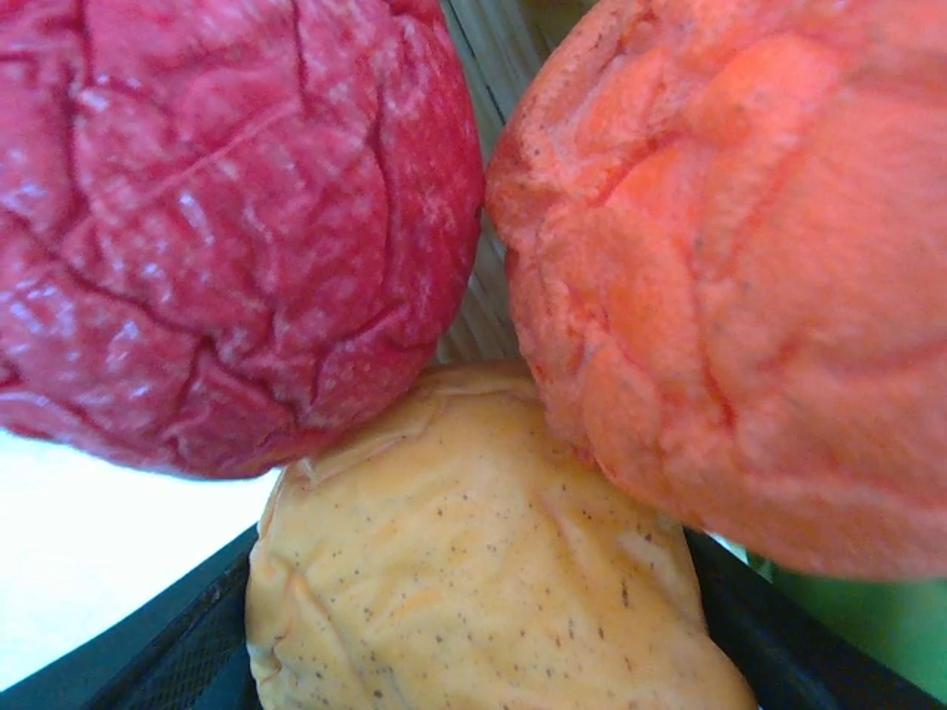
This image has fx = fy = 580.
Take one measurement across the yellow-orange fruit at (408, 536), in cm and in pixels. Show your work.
Physical span ≈ 5.3 cm
Endpoints: (259, 536), (684, 536)
Apparent span = 684 - 259 = 425 px
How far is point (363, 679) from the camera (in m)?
0.062
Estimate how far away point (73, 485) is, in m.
0.121
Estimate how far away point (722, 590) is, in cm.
7.1
